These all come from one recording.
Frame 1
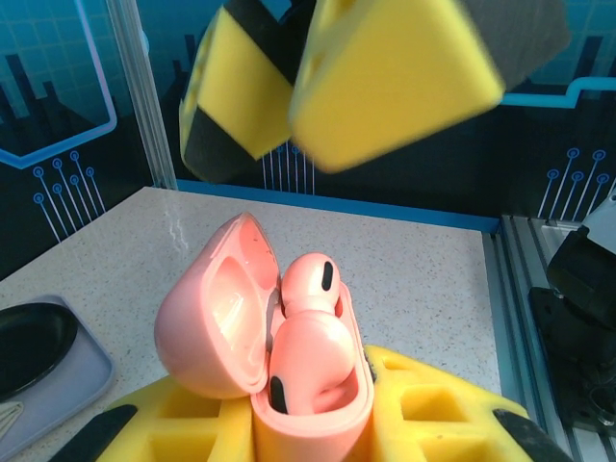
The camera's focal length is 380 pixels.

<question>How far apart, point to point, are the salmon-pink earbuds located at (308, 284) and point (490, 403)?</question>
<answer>Roughly 1.6 in.</answer>
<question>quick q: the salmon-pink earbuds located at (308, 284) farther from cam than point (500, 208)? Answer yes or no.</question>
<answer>No.</answer>
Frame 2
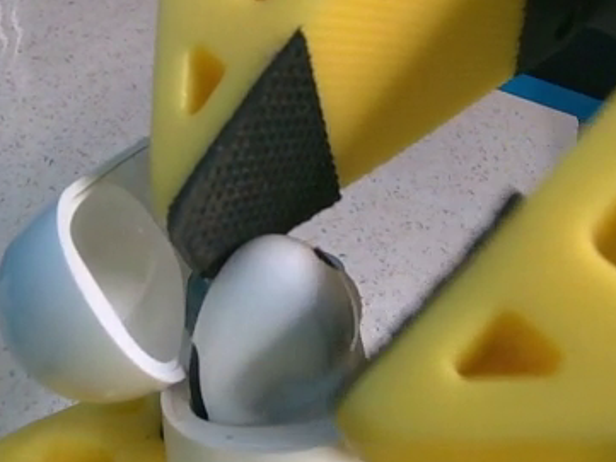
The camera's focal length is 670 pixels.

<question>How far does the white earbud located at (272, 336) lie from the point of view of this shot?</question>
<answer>Roughly 2.5 in.</answer>
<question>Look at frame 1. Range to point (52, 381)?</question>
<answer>Roughly 16.1 in.</answer>
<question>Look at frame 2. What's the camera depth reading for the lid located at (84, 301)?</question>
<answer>Roughly 2.1 in.</answer>
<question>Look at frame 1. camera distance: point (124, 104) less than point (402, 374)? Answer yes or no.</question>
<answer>No.</answer>
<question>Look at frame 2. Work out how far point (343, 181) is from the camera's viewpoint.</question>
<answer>Roughly 3.1 in.</answer>
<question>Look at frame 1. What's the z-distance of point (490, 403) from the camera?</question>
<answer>Roughly 2.5 in.</answer>
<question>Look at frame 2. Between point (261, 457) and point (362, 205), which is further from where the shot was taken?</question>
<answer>Point (362, 205).</answer>
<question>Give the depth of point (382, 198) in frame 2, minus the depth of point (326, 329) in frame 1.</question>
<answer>16.5 in.</answer>
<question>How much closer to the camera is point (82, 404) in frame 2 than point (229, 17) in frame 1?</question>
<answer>2.3 in.</answer>
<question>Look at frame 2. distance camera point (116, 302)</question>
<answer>Roughly 2.5 in.</answer>
